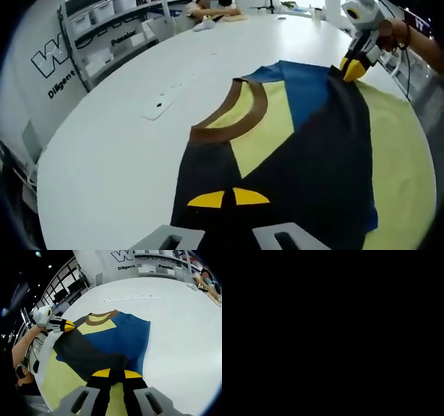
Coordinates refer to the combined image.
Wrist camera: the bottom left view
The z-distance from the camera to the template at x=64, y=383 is 13.6 cm.
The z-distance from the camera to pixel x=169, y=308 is 18.6 cm.
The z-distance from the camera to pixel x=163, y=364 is 10.9 cm.
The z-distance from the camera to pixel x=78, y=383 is 12.9 cm.
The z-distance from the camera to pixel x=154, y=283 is 36.4 cm.
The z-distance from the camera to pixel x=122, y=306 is 26.1 cm.
